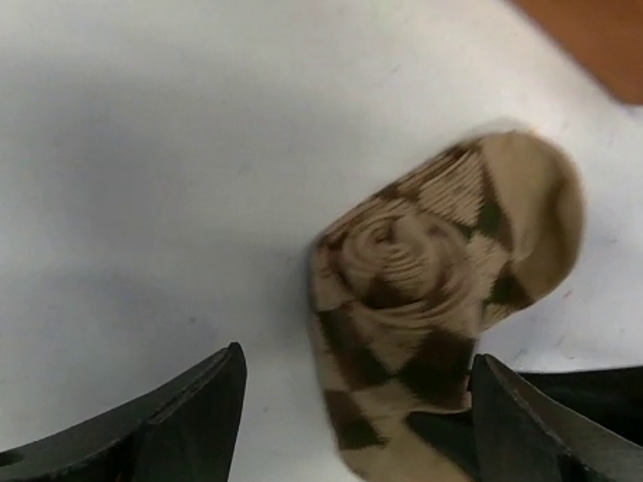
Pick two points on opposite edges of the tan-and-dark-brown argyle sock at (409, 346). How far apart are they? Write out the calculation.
Physical size ≈ 13.3 cm
Edges: (360, 476), (489, 136)
Size in the image = √((489 - 360)² + (476 - 136)²) = 364 px
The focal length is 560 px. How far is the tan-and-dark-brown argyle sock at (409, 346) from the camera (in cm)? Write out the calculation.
Depth = focal length × physical size / size in the image = 560 × 13.3 / 364 = 20.5 cm
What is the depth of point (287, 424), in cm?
20.6
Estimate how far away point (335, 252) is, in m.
0.17
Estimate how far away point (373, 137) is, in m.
0.19
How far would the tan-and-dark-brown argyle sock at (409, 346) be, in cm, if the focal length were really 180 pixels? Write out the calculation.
Depth = focal length × physical size / size in the image = 180 × 13.3 / 364 = 6.6 cm
